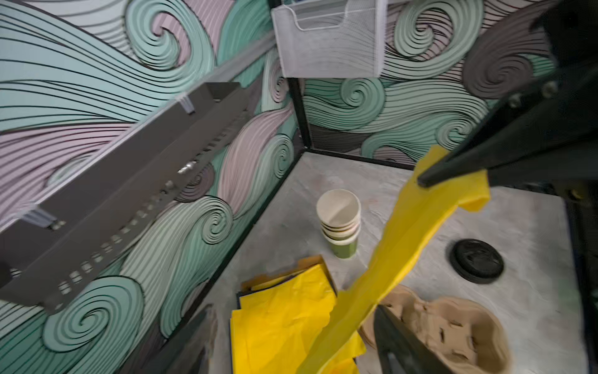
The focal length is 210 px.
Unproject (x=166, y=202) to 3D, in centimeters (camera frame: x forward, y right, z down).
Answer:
(31.6, -19.3, 1.4)

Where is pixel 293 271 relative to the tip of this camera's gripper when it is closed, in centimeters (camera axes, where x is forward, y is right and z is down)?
(43.1, -0.1, 13.5)

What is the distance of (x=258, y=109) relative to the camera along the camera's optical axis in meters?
0.652

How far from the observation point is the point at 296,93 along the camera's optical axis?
747 mm

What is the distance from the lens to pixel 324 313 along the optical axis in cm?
43.3

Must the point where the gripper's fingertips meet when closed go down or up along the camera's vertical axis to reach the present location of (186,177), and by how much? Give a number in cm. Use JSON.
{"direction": "up", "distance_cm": 7.3}

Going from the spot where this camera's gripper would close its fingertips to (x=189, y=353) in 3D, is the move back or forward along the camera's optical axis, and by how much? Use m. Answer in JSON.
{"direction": "back", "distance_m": 0.026}

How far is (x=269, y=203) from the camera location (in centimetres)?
74.2

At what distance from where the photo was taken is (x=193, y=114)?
17.18 inches

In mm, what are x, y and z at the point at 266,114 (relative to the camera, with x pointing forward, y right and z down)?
(682, -93, -237)

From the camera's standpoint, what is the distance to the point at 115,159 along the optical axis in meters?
0.343

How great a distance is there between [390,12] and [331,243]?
1.704ft

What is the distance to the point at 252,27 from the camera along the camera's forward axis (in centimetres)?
55.4

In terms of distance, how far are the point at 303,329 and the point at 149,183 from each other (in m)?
0.367

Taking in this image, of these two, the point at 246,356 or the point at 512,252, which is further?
the point at 512,252

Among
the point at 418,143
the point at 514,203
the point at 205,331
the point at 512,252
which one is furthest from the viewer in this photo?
the point at 418,143

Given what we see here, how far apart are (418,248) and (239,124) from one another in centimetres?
38.7

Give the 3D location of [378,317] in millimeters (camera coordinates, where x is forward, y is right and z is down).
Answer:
(89, 36, 50)

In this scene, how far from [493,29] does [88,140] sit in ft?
2.562

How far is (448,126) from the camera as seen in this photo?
23.21 inches

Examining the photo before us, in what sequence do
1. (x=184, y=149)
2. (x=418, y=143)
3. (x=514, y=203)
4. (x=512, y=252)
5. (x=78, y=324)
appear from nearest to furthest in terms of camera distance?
(x=184, y=149)
(x=78, y=324)
(x=512, y=252)
(x=514, y=203)
(x=418, y=143)

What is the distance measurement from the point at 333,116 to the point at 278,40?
29.4 centimetres

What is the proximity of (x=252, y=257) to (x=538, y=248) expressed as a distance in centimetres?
66.2

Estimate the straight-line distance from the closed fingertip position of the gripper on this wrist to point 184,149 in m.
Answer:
0.305

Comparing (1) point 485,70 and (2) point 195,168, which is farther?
(1) point 485,70

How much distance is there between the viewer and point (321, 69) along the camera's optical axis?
56.3cm

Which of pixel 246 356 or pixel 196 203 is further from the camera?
pixel 196 203
